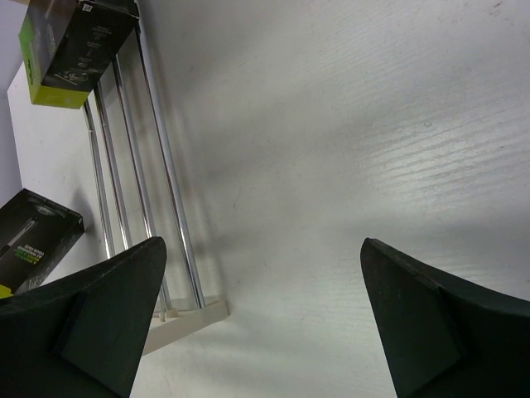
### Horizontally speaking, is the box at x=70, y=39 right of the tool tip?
no

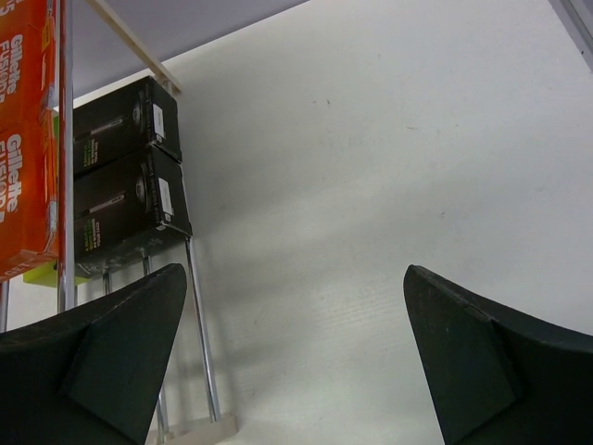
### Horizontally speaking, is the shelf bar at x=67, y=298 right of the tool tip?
no

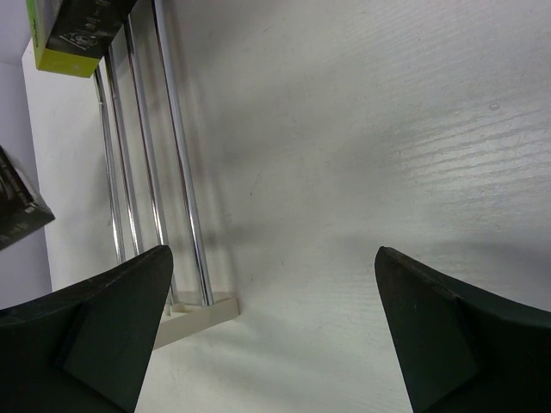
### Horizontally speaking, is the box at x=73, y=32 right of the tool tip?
no

